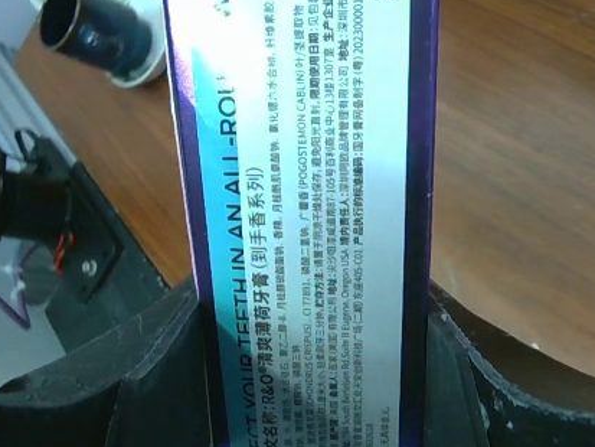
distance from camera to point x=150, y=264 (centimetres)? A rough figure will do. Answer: 49 centimetres.
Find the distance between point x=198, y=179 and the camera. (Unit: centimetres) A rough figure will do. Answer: 10 centimetres.
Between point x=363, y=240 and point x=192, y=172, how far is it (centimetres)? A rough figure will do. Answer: 3 centimetres.
